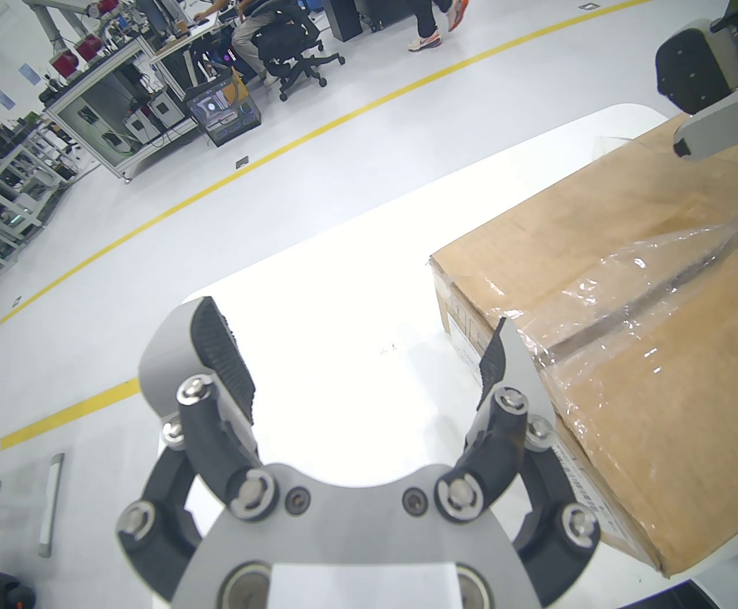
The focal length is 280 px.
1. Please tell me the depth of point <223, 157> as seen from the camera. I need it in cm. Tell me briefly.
I'd say 223 centimetres.
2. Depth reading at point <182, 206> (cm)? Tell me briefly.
The depth is 205 centimetres.
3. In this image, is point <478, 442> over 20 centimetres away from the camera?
no
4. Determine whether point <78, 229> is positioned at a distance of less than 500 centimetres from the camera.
yes
